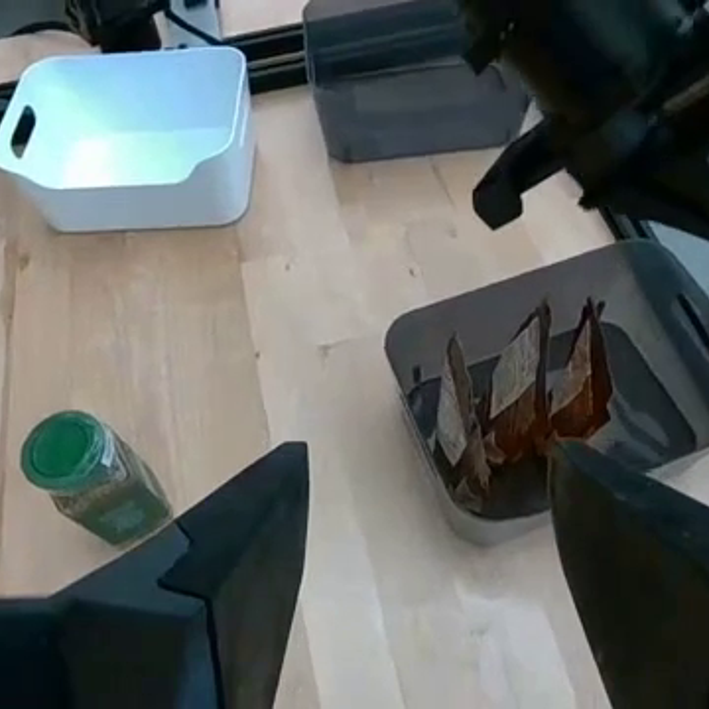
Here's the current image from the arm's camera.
Suppose each object is pasted where the other one was. Is the green jar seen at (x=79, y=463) now to the left or right of the brown packet seen at (x=516, y=420)?
[1] left
[2] right
-> [2]
After rotating the image a quarter turn to the left, would the green jar sit above or below the brown packet seen at (x=516, y=420)?
[1] below
[2] above
-> [1]
